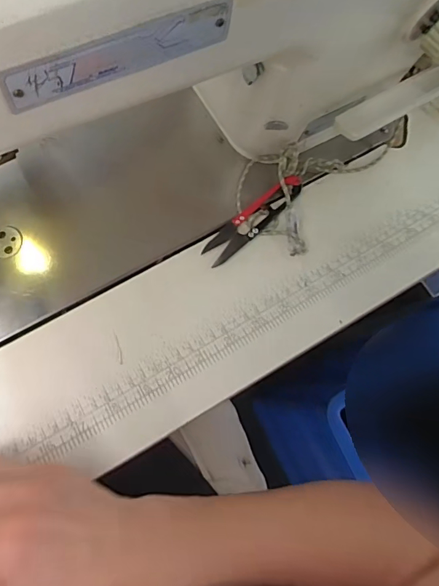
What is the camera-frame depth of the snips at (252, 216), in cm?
36.3
